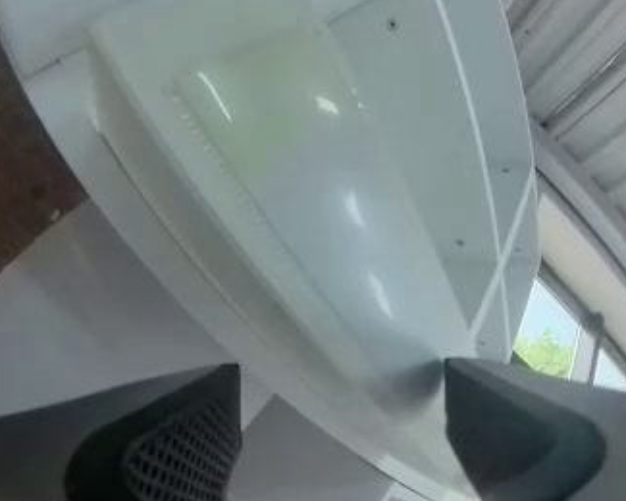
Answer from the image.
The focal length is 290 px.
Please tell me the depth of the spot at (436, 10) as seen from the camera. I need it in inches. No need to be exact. 8 in
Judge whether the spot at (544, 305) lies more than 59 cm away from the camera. Yep
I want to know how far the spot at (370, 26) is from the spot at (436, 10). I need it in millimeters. 75 mm
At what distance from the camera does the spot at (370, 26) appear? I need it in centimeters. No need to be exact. 25 cm
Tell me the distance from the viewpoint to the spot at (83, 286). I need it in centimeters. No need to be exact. 60 cm
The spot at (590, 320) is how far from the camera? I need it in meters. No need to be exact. 1.30 m
